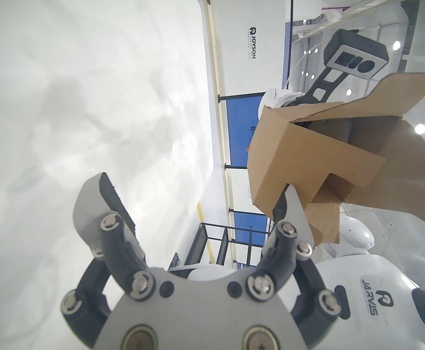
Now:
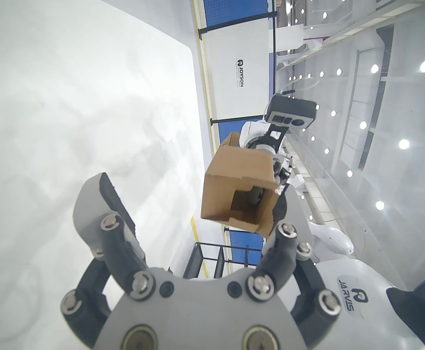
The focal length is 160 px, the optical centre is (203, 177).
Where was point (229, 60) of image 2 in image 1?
[241, 27]
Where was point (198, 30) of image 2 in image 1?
out of view
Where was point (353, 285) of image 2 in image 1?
[377, 287]
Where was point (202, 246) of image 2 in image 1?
[206, 226]
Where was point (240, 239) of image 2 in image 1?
[244, 219]
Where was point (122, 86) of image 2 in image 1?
[109, 36]
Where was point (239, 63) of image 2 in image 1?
[251, 31]
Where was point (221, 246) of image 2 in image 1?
[225, 227]
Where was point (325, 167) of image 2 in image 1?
hidden
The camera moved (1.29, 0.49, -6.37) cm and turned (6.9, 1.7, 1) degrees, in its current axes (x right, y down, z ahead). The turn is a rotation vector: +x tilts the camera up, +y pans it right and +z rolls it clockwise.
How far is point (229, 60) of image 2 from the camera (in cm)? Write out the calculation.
In image 1: (241, 27)
Lens distortion: too large to triangulate
Depth by eye ≈ 251.5 cm
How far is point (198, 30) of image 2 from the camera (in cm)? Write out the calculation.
In image 1: out of view, so can't triangulate
Depth by eye ≈ 242.7 cm
